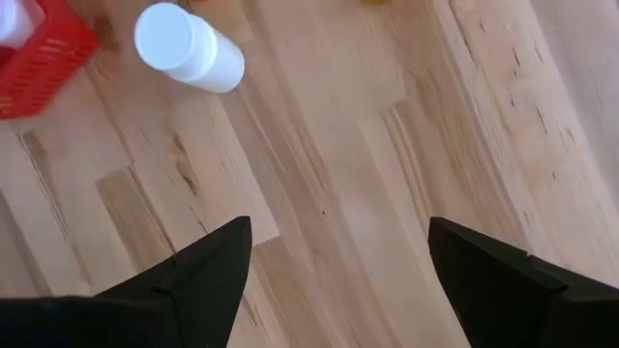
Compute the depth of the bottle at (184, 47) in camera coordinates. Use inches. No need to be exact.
It's roughly 7 in from the lens.
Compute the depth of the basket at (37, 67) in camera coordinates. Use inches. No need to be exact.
It's roughly 9 in from the lens.
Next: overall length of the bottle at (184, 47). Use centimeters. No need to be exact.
Looks like 7 cm.
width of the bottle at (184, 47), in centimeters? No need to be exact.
Close to 4 cm.
